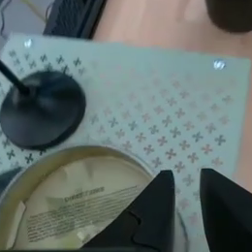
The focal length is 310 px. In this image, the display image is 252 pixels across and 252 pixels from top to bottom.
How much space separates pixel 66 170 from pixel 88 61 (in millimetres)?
141

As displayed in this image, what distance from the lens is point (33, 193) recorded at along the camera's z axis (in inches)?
5.64

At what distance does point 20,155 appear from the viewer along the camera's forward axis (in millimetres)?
242

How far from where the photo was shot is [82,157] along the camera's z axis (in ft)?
0.47

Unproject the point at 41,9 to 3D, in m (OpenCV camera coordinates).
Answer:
(-0.450, -0.626, 1.721)

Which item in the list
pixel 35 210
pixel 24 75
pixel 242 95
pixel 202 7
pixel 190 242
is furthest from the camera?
pixel 202 7

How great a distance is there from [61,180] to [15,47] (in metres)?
0.19

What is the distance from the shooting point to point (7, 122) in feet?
0.80

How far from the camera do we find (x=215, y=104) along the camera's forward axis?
0.22 m

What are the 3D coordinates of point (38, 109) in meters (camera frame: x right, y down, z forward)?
(-0.063, -0.012, 0.234)

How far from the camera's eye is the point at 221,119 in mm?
216

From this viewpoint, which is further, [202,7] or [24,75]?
[202,7]

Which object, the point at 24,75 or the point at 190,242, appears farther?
the point at 24,75

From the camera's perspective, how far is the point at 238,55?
0.39 metres

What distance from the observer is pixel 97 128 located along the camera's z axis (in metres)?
0.24

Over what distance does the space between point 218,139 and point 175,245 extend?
75mm

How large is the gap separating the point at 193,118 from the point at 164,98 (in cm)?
2.8

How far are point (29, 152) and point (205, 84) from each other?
0.463ft

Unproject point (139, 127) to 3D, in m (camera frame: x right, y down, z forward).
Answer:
(0.011, 0.001, 0.228)

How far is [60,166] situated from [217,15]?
0.32 metres

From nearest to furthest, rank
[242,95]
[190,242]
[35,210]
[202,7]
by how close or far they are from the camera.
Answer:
[35,210] → [190,242] → [242,95] → [202,7]

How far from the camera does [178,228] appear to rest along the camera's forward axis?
0.19 m

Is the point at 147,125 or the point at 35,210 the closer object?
the point at 35,210
